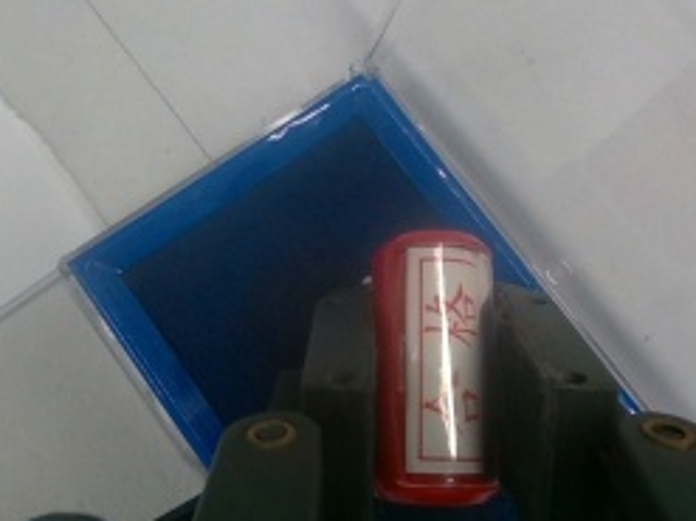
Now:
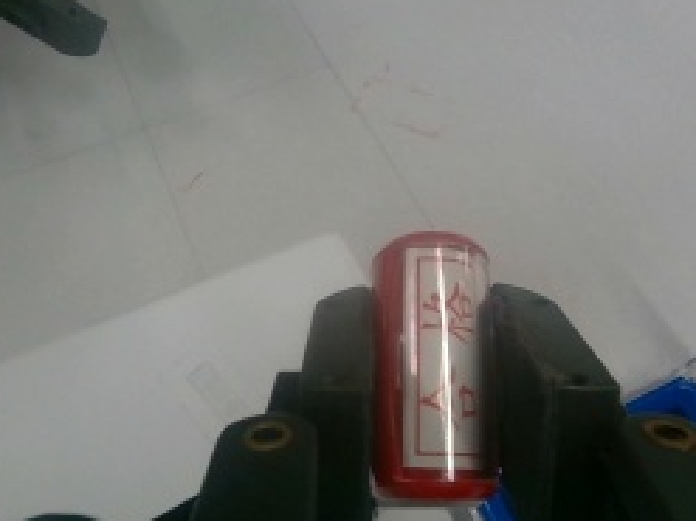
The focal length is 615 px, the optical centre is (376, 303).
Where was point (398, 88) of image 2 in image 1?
out of view
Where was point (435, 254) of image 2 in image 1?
moved
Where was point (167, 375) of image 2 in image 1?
out of view
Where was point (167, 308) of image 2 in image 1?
out of view
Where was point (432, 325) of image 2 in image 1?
moved
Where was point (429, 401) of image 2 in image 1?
moved
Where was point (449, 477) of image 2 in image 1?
moved
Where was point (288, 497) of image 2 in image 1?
on the gripper
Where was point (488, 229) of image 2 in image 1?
out of view
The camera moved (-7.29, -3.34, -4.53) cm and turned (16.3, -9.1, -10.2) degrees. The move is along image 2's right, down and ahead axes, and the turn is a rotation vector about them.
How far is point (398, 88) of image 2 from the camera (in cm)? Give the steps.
Same point in image 1: out of view, so can't triangulate
Depth by eye ≈ 28.6 cm
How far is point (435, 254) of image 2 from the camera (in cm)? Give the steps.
Same point in image 1: it moved, so can't triangulate
Depth by eye ≈ 9.5 cm
